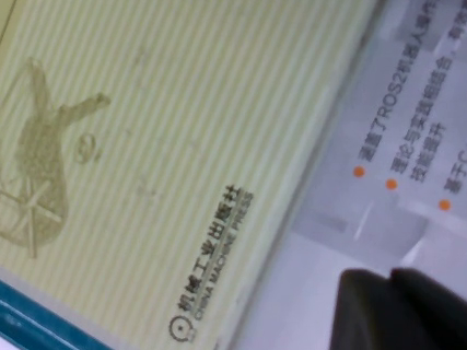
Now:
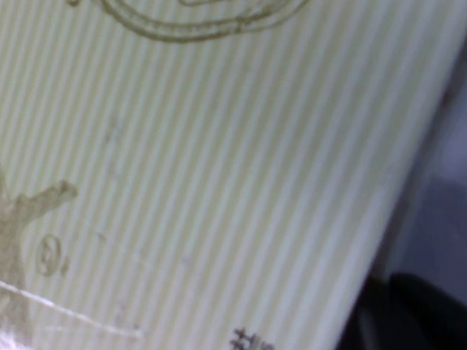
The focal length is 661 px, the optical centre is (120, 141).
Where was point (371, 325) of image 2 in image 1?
on the gripper
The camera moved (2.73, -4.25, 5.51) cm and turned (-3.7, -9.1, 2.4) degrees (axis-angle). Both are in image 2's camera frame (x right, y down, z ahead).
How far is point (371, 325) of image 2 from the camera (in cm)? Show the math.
Match in image 1: it moves with the camera, so can't triangulate
Depth by eye ≈ 9.8 cm
